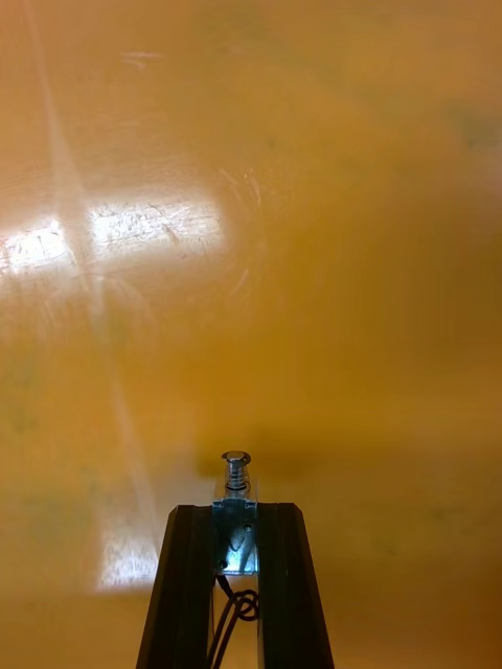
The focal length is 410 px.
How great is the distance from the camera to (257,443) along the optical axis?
11.2cm

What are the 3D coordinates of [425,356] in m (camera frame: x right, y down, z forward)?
(0.047, 0.008, 0.105)

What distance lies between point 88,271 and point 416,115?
86mm

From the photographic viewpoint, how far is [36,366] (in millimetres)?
110

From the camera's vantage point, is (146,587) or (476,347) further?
(146,587)

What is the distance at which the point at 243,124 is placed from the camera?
0.094m

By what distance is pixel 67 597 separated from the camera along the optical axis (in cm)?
12.7

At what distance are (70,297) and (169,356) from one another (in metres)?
0.030

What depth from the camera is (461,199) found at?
9.6cm

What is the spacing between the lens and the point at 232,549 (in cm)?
9.9

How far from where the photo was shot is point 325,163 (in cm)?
9.6

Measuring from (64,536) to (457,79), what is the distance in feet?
0.521

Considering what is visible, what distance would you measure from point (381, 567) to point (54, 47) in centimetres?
16.1

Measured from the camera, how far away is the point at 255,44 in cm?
9.1

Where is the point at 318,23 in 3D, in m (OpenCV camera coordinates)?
(0.017, -0.066, 0.089)

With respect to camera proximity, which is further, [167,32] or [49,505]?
[49,505]

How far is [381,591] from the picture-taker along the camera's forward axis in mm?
122

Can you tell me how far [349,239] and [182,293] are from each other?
0.043 metres

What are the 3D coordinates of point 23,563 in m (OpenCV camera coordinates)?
(-0.067, 0.074, 0.125)

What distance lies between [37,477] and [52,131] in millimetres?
94

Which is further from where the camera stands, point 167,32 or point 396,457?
point 396,457
